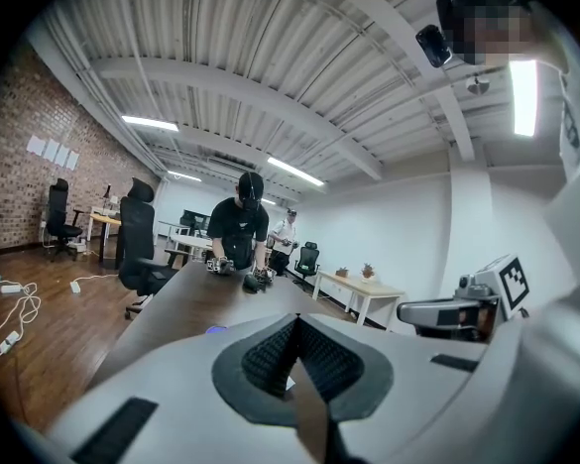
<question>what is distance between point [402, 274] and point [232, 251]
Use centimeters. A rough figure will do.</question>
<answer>248 centimetres</answer>
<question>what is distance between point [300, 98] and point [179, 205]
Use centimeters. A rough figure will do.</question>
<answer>529 centimetres</answer>
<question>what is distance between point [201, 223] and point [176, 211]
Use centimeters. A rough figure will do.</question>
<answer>103 centimetres</answer>
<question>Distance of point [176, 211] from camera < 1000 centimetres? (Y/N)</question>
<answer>Y</answer>
